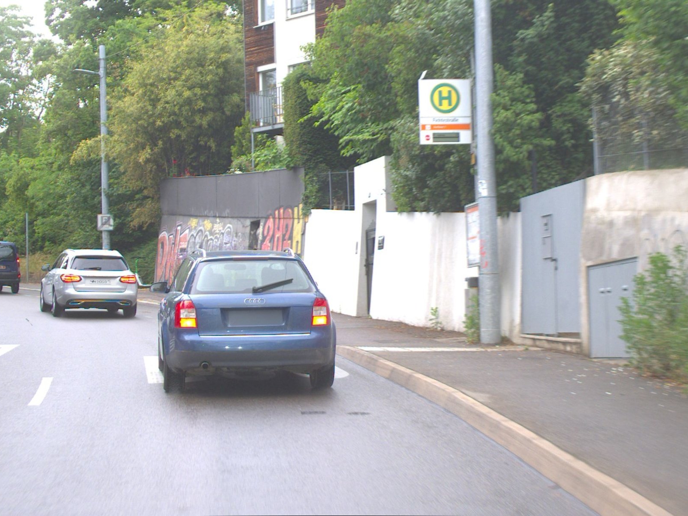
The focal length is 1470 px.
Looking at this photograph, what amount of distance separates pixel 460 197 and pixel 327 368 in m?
10.1

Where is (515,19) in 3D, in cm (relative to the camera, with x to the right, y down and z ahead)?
(238, -329, 2052)

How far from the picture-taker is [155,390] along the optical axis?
15.2 meters

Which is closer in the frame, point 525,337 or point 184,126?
point 525,337

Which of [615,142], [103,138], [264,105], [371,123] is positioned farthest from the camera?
[103,138]

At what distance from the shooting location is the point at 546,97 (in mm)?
20473

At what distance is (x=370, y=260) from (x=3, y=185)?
45.3 meters

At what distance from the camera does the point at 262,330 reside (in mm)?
13715

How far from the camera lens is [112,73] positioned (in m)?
54.4

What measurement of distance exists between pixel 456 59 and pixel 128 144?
30.9 metres

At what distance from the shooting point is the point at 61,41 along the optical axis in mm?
67345

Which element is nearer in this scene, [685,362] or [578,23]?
[685,362]

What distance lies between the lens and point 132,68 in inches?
2171

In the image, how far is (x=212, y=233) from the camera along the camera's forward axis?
45.0 meters

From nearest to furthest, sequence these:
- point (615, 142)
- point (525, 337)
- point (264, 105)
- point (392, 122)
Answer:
point (615, 142)
point (525, 337)
point (392, 122)
point (264, 105)

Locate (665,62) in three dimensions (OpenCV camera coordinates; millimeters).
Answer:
(3335, -2008, 15318)

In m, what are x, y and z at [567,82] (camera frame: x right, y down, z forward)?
(3.09, -2.41, 20.39)

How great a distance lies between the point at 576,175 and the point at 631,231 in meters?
4.49

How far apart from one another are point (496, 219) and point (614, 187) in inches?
130

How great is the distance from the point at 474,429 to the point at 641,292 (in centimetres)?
467

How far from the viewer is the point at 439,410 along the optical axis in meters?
13.2

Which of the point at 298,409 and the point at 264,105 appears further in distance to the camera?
the point at 264,105

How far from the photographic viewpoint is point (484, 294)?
68.0 feet
